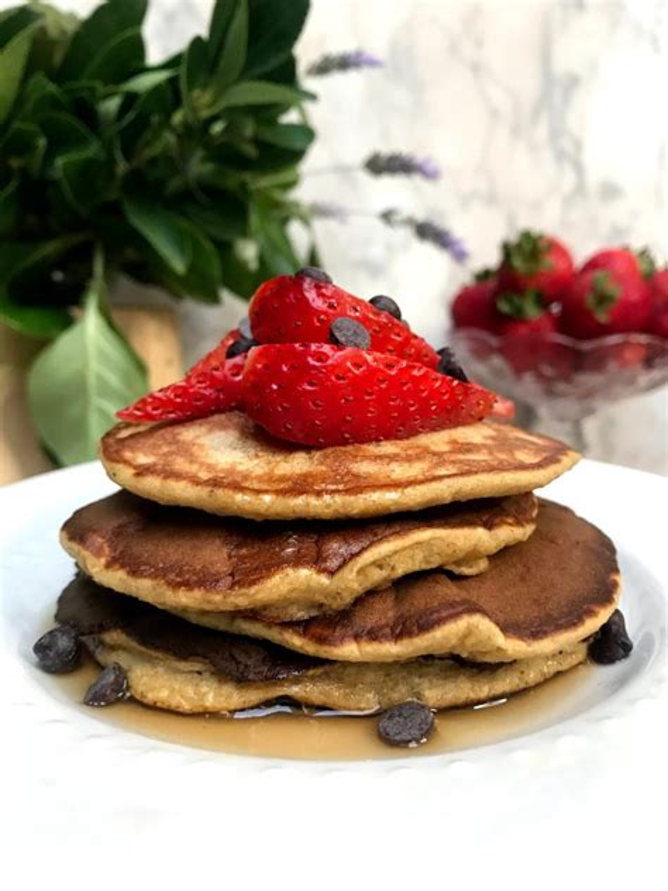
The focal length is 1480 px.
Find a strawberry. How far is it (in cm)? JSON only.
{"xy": [351, 396], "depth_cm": 26.4}
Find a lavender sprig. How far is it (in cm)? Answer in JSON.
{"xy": [427, 233], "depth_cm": 47.7}
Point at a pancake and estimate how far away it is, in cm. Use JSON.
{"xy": [272, 670], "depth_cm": 26.5}
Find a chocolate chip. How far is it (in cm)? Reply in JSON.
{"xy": [406, 723], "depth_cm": 25.7}
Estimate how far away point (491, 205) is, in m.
0.528
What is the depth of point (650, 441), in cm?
53.9
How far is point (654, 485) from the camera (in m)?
0.351
